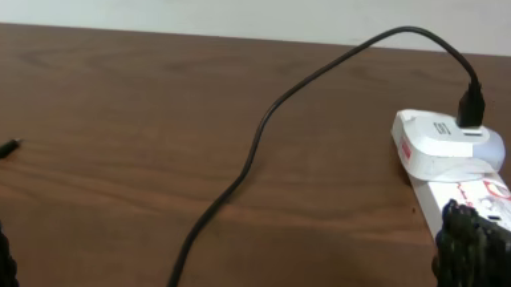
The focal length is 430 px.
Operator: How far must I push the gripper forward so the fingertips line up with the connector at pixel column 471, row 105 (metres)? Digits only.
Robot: 0.219
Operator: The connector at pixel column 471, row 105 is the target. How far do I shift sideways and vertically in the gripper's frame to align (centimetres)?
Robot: 19.0 to the right and 6.3 down
